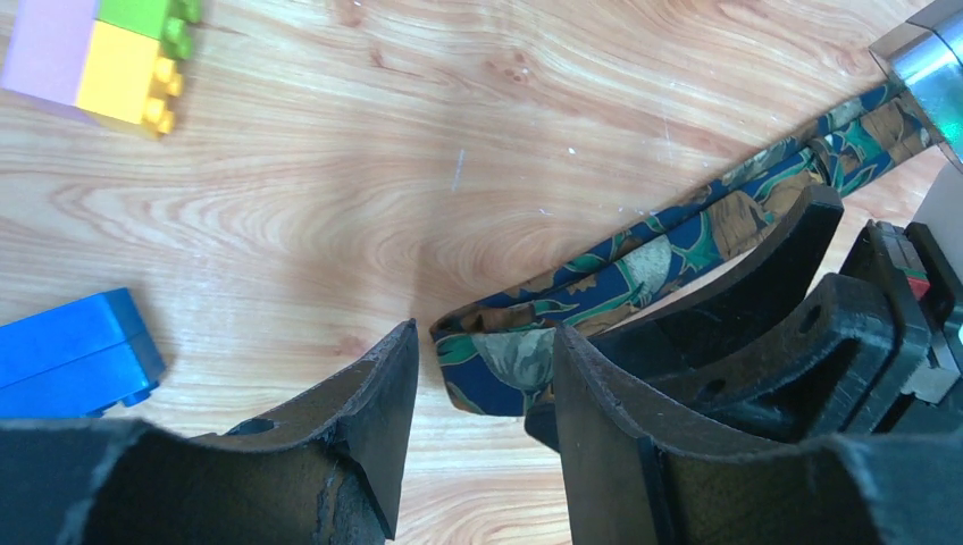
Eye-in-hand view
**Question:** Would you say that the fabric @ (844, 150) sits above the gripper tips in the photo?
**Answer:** Yes.

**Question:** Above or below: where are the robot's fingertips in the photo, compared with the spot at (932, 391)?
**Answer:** Above.

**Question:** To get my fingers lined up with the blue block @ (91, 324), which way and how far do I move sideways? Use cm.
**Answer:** Left: 14.1 cm.

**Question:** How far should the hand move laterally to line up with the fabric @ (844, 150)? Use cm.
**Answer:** Right: 26.4 cm.

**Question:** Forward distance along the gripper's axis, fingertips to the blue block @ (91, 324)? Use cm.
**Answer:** 1.5 cm.

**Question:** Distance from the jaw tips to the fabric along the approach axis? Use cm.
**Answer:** 22.1 cm.

